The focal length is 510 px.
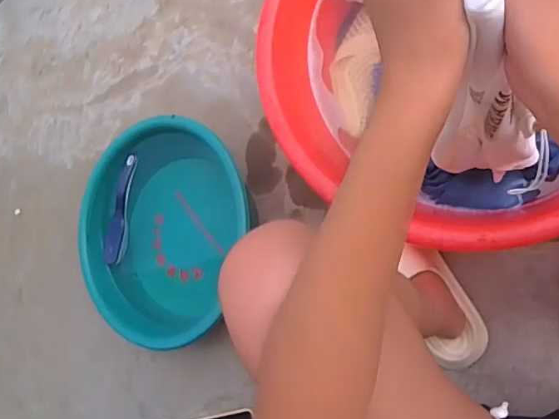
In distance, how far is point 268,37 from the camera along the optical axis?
0.69 m

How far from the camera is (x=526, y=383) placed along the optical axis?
64.5 centimetres

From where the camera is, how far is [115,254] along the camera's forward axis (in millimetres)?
892

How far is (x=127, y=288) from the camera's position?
2.906 ft

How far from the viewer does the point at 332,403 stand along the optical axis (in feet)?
0.83

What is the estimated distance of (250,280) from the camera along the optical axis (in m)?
0.31

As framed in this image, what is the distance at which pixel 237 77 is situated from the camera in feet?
3.00
